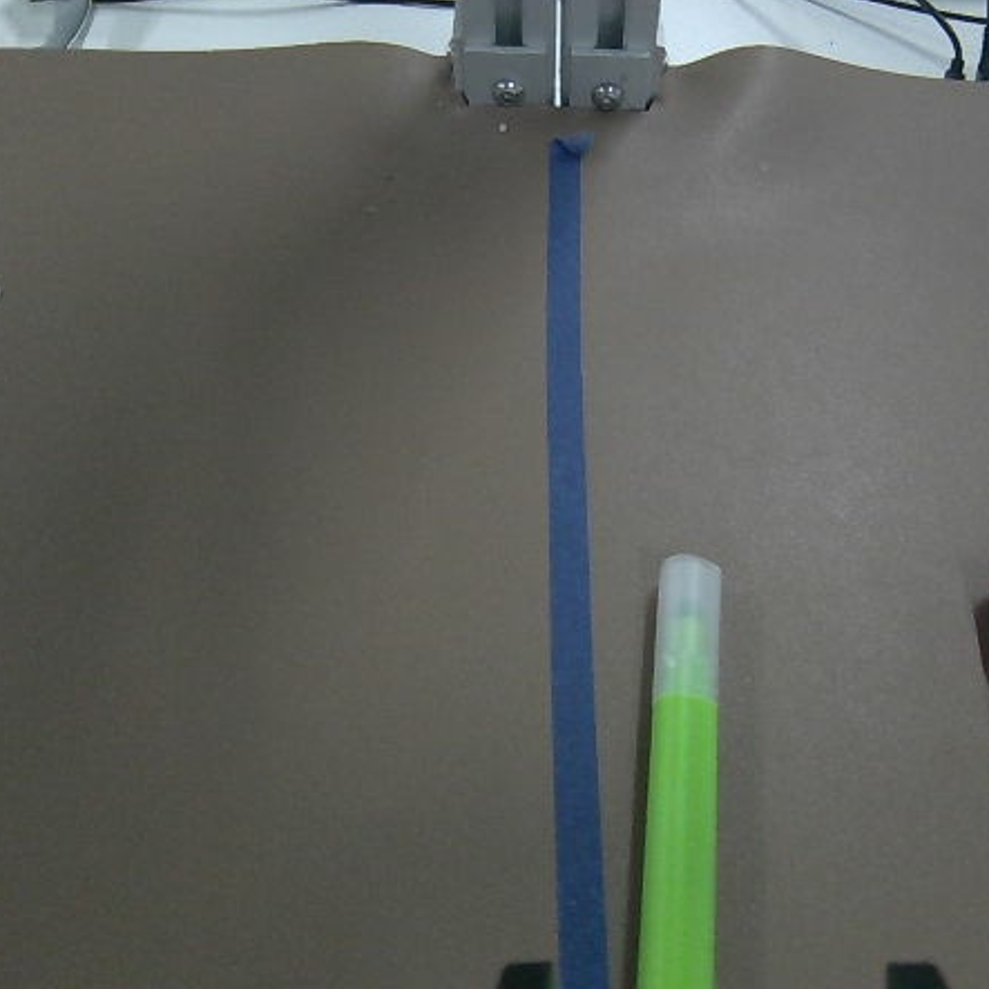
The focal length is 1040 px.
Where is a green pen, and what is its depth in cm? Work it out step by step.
Pixel: (675, 938)
Opposite edges: (650, 771), (715, 774)
Size in pixels = √((715 - 650)² + (774 - 771)²) = 65 px
Actual size ≈ 1.4 cm
Distance = focal length · actual size / size in pixels = 1040 · 1.4 / 65 = 22.4 cm
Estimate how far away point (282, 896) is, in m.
0.216
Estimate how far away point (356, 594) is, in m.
0.255
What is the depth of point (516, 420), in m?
0.287
